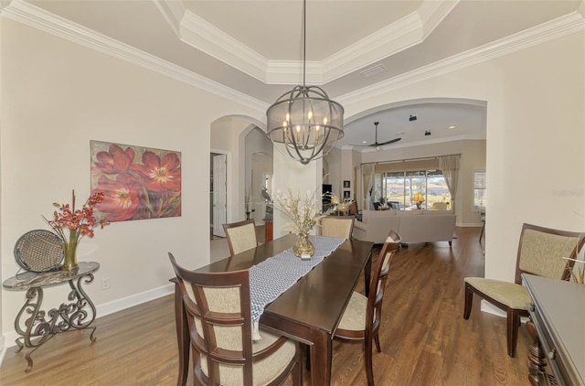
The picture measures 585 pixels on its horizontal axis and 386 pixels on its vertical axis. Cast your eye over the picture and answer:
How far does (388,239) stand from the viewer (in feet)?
5.30

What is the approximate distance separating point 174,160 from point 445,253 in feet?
17.6

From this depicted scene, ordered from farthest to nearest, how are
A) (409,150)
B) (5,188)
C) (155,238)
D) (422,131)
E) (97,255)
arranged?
(409,150)
(422,131)
(155,238)
(97,255)
(5,188)

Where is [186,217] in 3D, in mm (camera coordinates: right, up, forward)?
(-1452, -330, 3074)

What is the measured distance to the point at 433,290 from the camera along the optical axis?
3051 millimetres

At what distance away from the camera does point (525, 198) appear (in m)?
2.26

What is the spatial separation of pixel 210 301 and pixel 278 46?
115 inches

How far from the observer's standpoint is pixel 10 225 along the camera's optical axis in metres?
1.91

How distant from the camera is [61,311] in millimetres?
2010

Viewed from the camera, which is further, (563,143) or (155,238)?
(155,238)

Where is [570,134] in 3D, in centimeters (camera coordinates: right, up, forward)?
(251, 53, 203)

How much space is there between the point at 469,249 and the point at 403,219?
172 cm

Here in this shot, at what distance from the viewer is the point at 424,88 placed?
113 inches

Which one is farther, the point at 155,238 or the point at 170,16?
the point at 155,238

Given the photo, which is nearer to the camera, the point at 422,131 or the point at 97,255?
the point at 97,255

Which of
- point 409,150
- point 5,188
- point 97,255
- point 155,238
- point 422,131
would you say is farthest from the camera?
point 409,150

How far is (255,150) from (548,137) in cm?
670

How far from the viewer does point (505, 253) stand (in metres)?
2.39

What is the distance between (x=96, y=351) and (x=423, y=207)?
389 inches

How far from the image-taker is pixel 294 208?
2012mm

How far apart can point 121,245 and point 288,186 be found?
260 centimetres

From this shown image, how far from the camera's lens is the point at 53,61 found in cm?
210

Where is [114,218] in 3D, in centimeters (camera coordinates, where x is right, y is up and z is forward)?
(-193, -27, 244)
